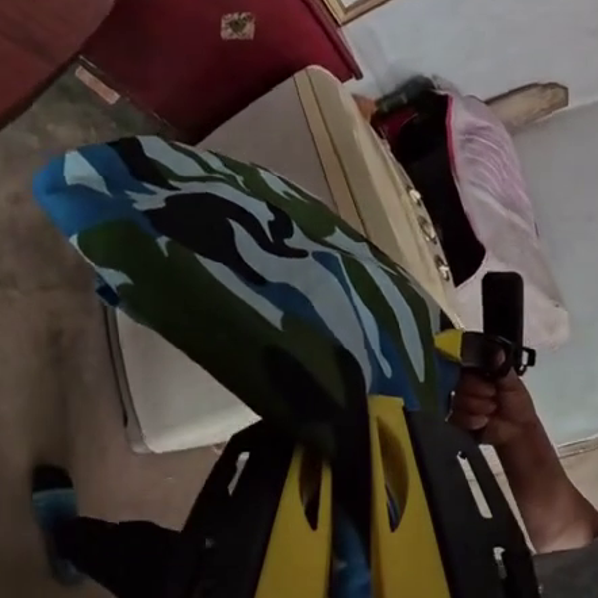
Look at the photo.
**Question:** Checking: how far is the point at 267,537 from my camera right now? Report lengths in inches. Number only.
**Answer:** 2.7

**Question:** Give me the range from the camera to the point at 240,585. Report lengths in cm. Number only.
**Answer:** 5.7

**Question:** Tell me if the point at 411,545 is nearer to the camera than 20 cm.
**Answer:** Yes

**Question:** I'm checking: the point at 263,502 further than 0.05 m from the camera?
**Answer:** Yes

